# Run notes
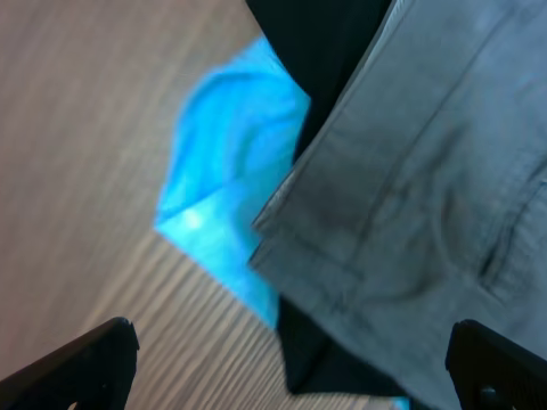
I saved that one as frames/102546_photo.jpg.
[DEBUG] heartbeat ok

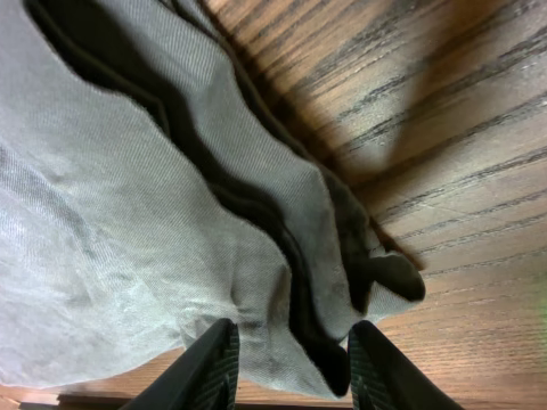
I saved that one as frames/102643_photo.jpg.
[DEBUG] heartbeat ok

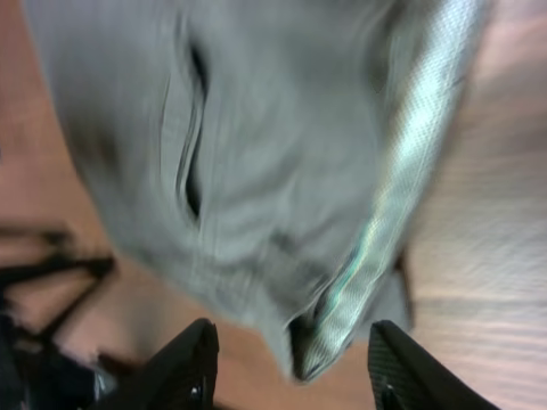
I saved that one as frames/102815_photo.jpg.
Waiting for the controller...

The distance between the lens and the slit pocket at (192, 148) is 263 millimeters.
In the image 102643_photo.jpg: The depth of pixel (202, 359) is 70 millimeters.
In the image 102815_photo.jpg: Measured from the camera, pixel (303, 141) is 209 millimeters away.
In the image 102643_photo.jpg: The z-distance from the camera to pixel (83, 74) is 75 millimeters.
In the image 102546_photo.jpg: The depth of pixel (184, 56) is 204 millimeters.
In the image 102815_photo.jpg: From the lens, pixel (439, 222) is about 183 millimeters away.
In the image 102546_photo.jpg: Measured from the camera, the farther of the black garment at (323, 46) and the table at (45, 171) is the table.
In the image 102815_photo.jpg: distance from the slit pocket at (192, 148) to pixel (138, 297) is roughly 237 millimeters
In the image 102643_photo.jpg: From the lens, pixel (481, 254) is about 93 millimeters away.
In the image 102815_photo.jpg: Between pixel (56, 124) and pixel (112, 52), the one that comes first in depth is pixel (112, 52).
